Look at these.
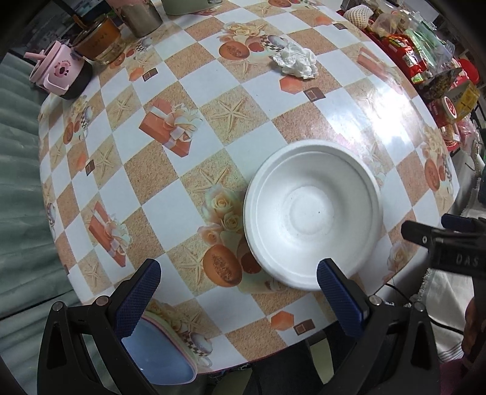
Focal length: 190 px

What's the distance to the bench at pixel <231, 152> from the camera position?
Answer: 17.5 centimetres.
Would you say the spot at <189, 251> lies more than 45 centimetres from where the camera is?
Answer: Nope.
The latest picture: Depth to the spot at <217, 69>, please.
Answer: 17.3 centimetres.
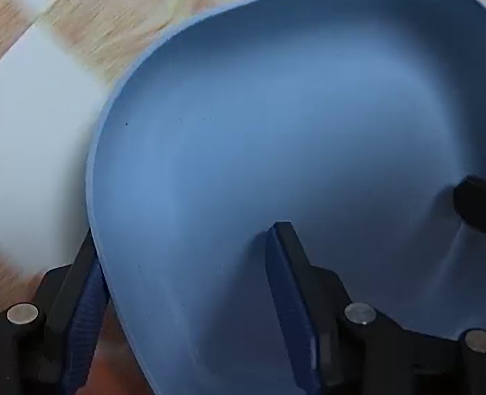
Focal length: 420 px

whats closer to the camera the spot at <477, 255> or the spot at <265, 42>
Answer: The spot at <265, 42>.
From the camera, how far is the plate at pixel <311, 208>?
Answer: 11.3 centimetres.
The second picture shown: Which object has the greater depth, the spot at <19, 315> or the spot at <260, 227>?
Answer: The spot at <260, 227>.
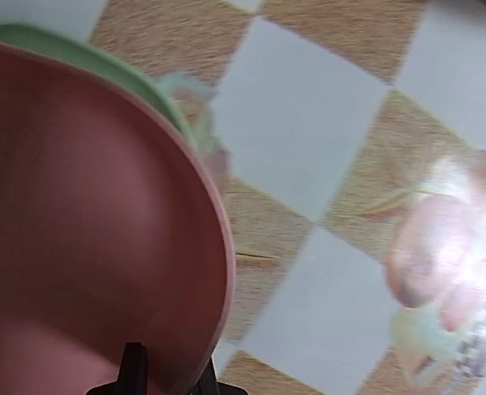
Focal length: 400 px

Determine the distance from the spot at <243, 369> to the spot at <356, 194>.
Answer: 10.4 centimetres.
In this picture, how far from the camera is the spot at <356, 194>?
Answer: 17.6 centimetres.
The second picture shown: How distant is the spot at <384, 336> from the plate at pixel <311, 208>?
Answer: 4.5 centimetres.
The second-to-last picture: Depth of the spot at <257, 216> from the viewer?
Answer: 11.3 centimetres.
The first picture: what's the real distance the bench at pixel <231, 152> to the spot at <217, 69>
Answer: 10.9 centimetres.
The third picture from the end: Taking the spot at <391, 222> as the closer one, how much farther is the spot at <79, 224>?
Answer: 3.7 centimetres.
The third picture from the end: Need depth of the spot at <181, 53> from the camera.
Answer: 17.6 centimetres.
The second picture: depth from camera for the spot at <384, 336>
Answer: 7.8 centimetres.
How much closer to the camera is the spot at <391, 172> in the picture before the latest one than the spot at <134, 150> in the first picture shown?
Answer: 7.2 centimetres.
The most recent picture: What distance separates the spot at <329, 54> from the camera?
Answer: 16.8 centimetres.
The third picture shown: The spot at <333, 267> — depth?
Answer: 18.1 centimetres.
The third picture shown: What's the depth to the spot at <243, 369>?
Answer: 19.1 centimetres.
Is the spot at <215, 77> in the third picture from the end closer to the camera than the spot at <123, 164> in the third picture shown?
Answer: Nope.
